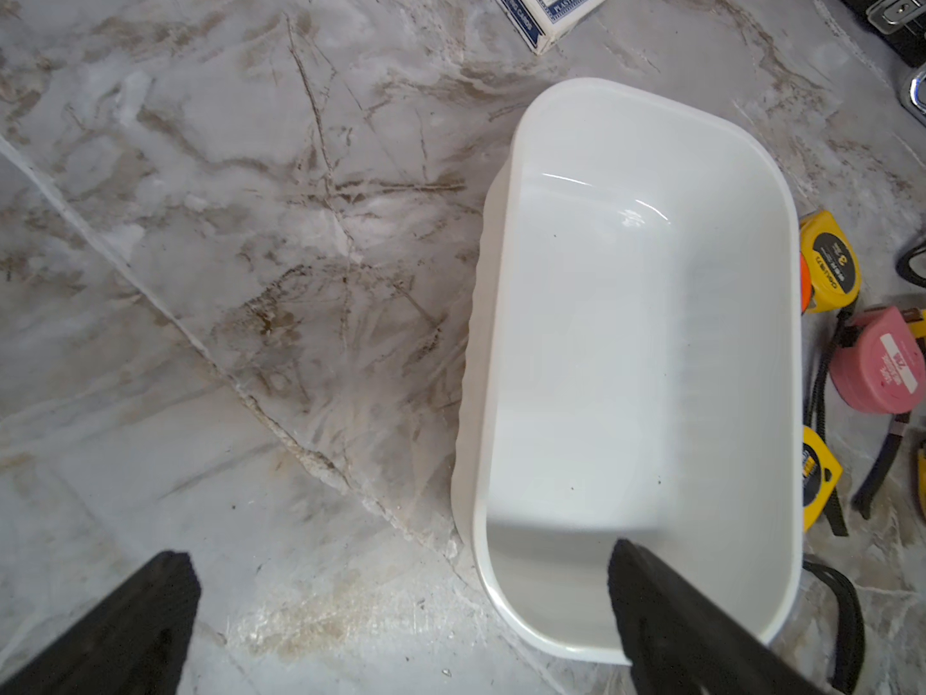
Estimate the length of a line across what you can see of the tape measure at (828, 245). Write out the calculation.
Real size: about 6.3 cm
Endpoints: (825, 209), (835, 308)
Size in the image = sqrt((835 - 825)^2 + (308 - 209)^2) = 100 px
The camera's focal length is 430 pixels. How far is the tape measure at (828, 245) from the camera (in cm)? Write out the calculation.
Distance from the camera = focal length * real size / size in the image = 430 * 6.3 / 100 = 27.1 cm
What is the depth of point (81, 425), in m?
0.204
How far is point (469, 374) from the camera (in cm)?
22.0
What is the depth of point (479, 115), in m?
0.271
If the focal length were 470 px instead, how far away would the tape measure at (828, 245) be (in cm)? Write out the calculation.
Distance from the camera = focal length * real size / size in the image = 470 * 6.3 / 100 = 29.6 cm
